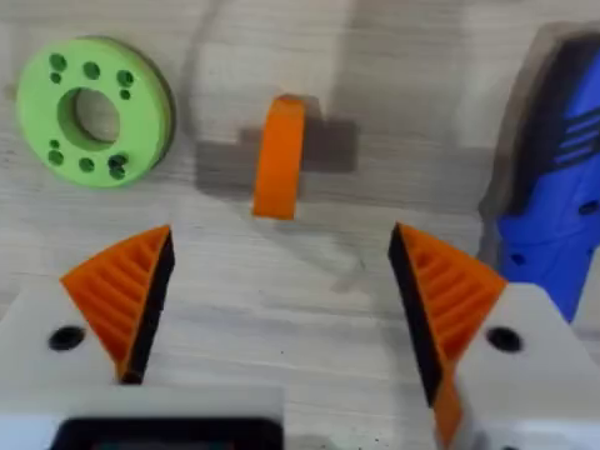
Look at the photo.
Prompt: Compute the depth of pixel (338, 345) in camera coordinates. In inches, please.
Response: ~13.9 inches

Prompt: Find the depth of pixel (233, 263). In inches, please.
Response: ~12.7 inches

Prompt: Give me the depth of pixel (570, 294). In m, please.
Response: ~0.281 metres

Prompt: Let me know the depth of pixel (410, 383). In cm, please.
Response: ~36.7 centimetres

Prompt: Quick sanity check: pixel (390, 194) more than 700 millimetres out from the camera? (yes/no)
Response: no

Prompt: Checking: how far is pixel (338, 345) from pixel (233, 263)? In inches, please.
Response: ~4.1 inches

